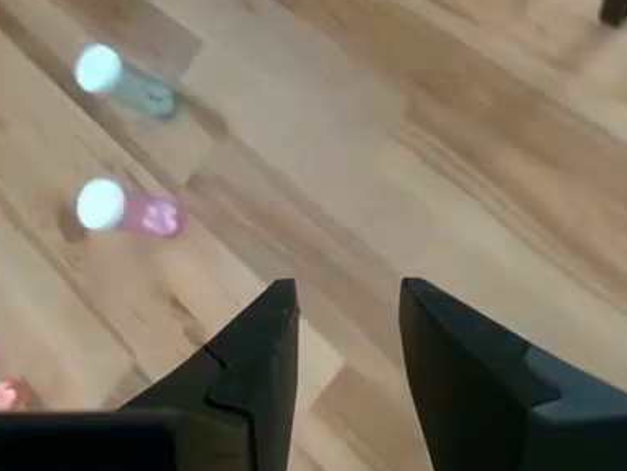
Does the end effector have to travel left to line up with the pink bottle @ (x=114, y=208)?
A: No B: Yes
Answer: B
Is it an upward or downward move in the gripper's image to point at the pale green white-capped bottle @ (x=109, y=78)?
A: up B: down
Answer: A
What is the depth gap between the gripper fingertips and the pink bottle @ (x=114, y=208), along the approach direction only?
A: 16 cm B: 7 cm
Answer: A
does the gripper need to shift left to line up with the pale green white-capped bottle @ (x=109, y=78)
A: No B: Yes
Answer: B
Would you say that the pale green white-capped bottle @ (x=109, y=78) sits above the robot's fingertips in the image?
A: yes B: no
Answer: A
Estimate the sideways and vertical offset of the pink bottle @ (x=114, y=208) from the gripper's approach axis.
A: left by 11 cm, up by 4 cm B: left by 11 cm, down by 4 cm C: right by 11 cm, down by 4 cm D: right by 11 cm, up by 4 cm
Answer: B
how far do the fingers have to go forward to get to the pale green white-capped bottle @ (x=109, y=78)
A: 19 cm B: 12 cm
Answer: A
